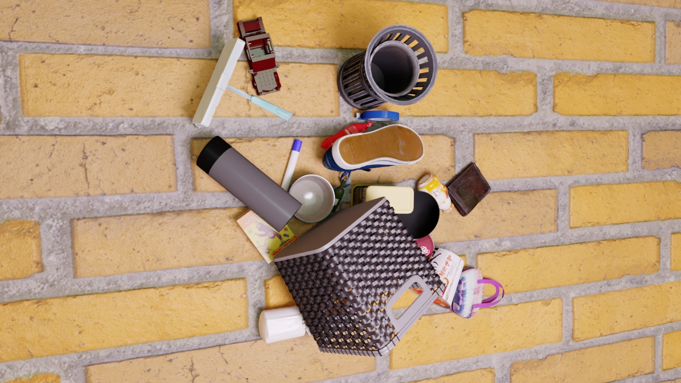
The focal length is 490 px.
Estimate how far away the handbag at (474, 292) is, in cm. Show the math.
Edges: (479, 270), (453, 311)
True size ≈ 13.5 cm
Size in pixels = √((479 − 453)² + (311 − 270)²) = 49 px
Depth = focal length × true size ÷ size in pixels = 490 × 13.5 ÷ 49 = 135.0 cm
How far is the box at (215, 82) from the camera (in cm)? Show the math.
Edges: (238, 38), (198, 126)
True size ≈ 20.9 cm
Size in pixels = √((238 − 198)² + (126 − 38)²) = 97 px
Depth = focal length × true size ÷ size in pixels = 490 × 20.9 ÷ 97 = 105.6 cm
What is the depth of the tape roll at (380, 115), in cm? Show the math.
Edges: (356, 115), (399, 115)
True size ≈ 10.6 cm
Size in pixels = 399 − 356 = 43 px
Depth = focal length × true size ÷ size in pixels = 490 × 10.6 ÷ 43 = 120.8 cm
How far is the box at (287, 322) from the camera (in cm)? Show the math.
Edges: (258, 331), (304, 322)
True size ≈ 11.2 cm
Size in pixels = √((304 − 258)² + (331 − 322)²) = 47 px
Depth = focal length × true size ÷ size in pixels = 490 × 11.2 ÷ 47 = 116.8 cm
